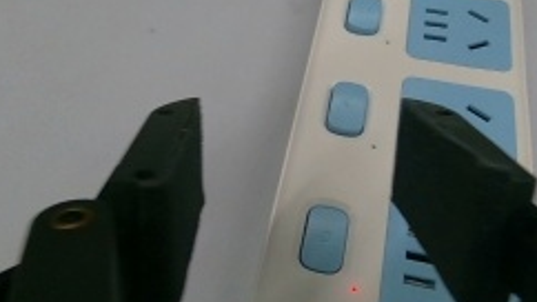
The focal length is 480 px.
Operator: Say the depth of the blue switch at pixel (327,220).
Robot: Roughly 13.1 cm.
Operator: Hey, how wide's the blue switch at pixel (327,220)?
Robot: Roughly 1.1 cm.
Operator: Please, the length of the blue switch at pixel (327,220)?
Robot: Roughly 1.8 cm.
